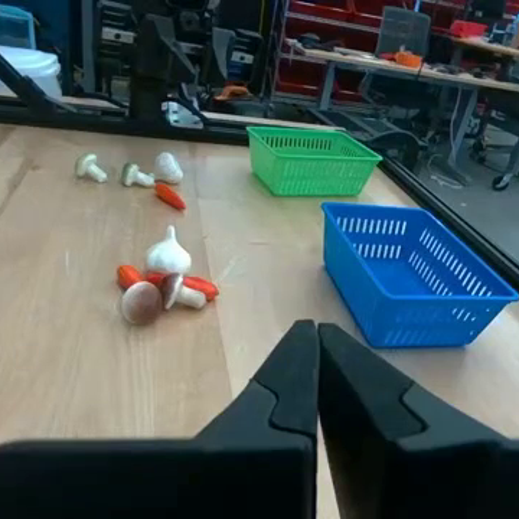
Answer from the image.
Prompt: If the garlic at (x=169, y=260) were slid sideways to the nearer side edge of the photo, which edge would it reach, right or left?
Response: Left.

Prompt: Which side of the photo is the garlic at (x=169, y=260) on, left or right?
Response: Left.

